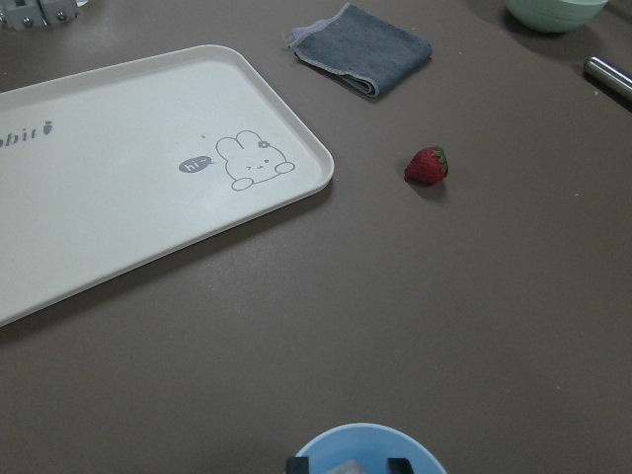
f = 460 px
which farther the spot at <393, 142> or the spot at <266, 233>:
The spot at <393, 142>
the spot at <338, 89> vs the spot at <535, 394> nearer camera:
The spot at <535, 394>
the spot at <402, 71>-the spot at <130, 298> closer to camera:
The spot at <130, 298>
distance from camera to the spot at <537, 125>:
47.8 centimetres
dist the spot at <393, 142> to the spot at <338, 89>:
9.0 centimetres
direct distance the spot at <537, 125>–the spot at <535, 394>:
29.5 centimetres
